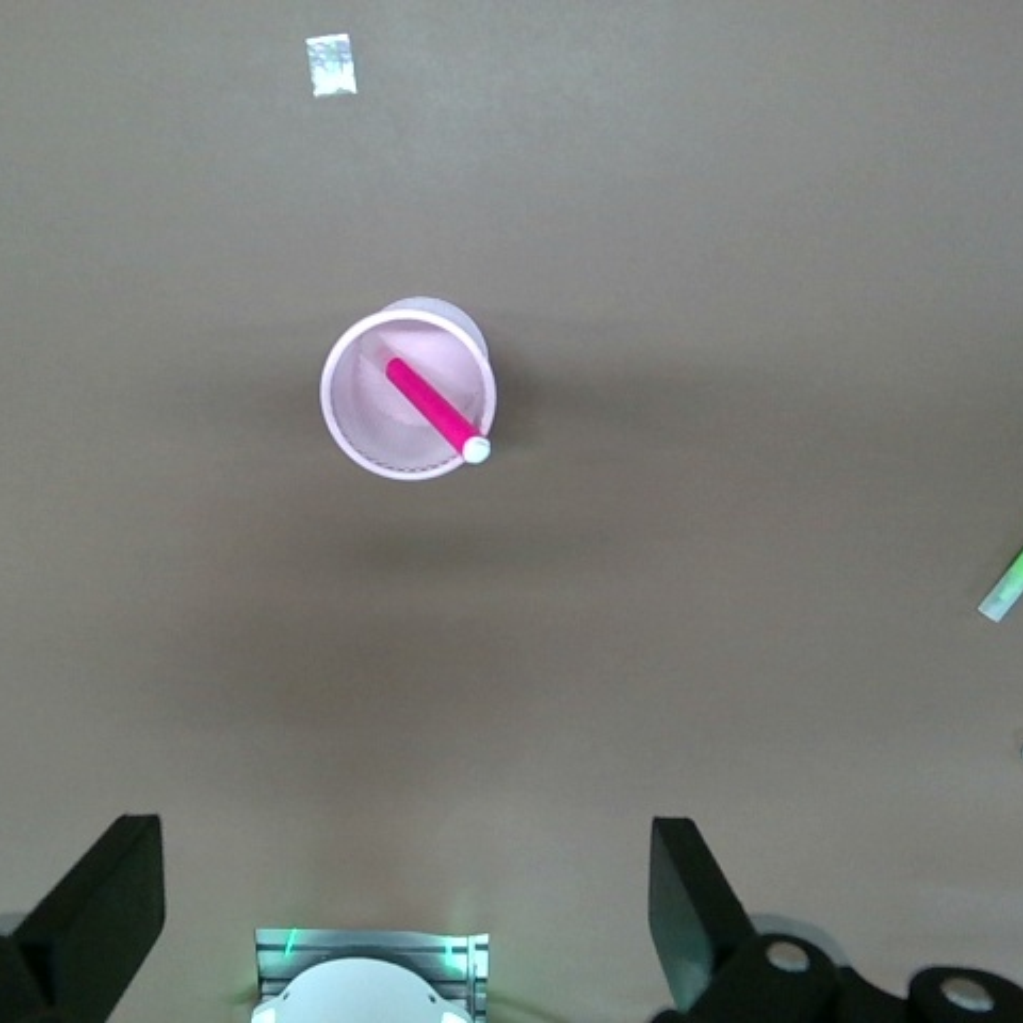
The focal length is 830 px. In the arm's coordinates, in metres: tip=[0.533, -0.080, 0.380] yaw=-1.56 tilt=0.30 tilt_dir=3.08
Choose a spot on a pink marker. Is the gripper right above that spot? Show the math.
Pink marker: at (459, 431)
Going straight down, the gripper lands at: (454, 420)
Gap right in the image ≈ 0.002 m
Gap up in the image ≈ -0.003 m
Image right, in the arm's axes = (cos(yaw), sin(yaw)) = (cos(-1.56), sin(-1.56)) = (0.011, -1.000)
Image up, in the arm's axes = (-sin(yaw), cos(yaw)) = (1.000, 0.011)
Move = gap right × image right + gap up × image up = 0.002 × (0.011, -1.000) + (-0.003) × (1.000, 0.011) = (-0.003, -0.002) m
Goal = tip + move = (0.533, -0.080) + (-0.003, -0.002) = (0.530, -0.082) m
Length of the move = √((-0.003)² + (-0.002)²) = 0.004 m
Lined up (within 0.02 m)? 0.004 < 0.02, so yes
